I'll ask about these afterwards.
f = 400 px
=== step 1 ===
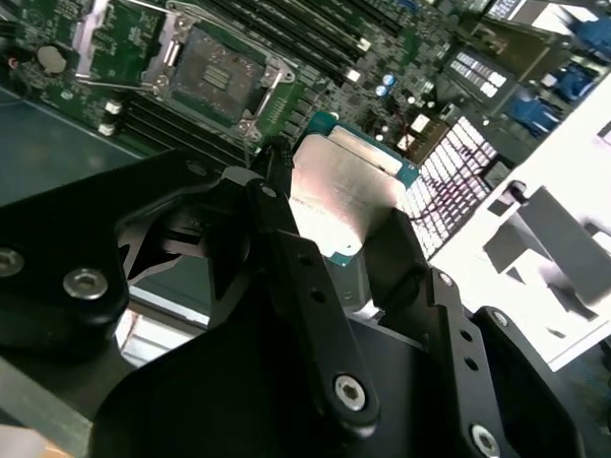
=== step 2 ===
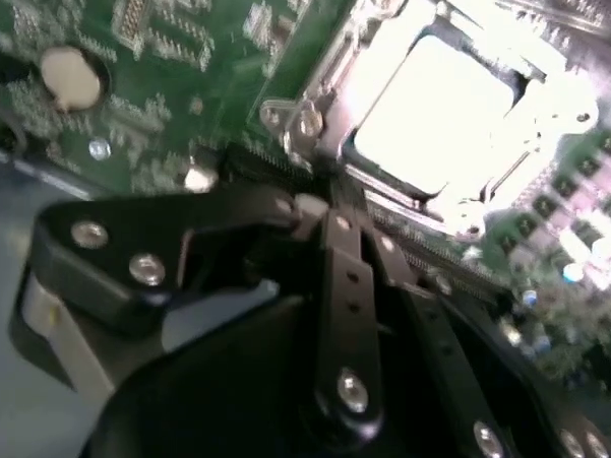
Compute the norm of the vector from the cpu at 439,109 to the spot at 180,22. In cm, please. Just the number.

9.1

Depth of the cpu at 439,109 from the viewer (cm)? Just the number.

13.4

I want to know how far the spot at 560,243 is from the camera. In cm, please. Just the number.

17.0

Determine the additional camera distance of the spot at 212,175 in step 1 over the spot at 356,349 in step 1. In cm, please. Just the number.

3.7

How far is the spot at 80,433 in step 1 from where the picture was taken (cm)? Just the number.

6.0

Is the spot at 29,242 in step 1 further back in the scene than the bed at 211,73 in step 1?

No.

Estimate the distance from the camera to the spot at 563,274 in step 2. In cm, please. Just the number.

16.9

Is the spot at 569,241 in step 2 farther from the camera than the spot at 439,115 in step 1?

No.

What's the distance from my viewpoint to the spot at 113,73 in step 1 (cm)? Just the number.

30.8

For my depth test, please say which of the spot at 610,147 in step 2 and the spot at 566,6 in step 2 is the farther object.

spot at 610,147 in step 2

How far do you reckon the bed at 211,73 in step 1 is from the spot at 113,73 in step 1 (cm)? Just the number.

7.8

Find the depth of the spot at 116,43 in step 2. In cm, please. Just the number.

13.5

